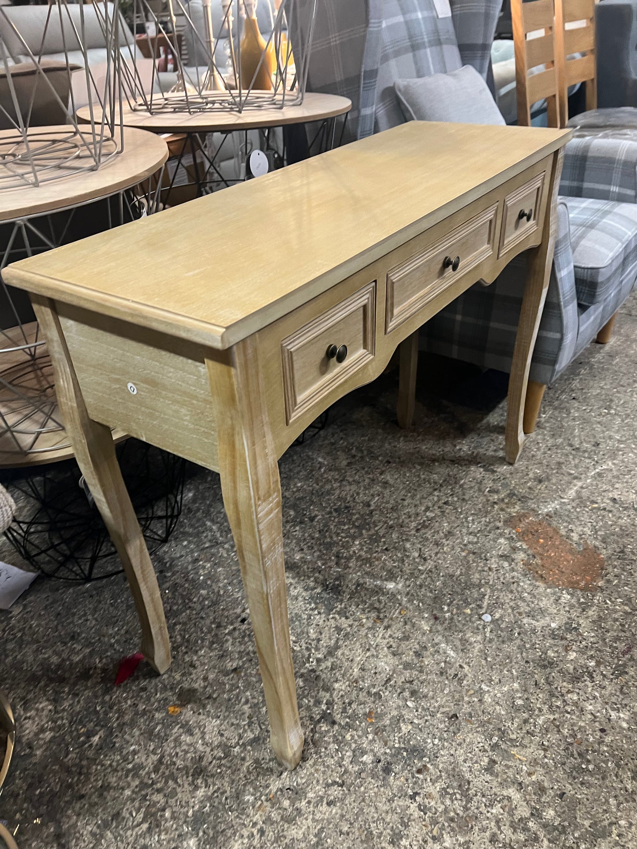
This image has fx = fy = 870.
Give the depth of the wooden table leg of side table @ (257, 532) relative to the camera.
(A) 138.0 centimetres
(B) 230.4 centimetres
A
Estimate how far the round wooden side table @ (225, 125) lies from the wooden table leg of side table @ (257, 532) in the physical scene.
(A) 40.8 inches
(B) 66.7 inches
A
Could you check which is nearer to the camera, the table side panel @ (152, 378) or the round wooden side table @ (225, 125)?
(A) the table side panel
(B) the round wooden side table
A
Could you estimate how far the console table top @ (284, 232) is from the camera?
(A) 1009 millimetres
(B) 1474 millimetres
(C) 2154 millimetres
B
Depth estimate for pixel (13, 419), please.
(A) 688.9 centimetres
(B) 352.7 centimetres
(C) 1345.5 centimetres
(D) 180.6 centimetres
D
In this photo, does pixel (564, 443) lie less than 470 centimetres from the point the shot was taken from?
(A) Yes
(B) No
A
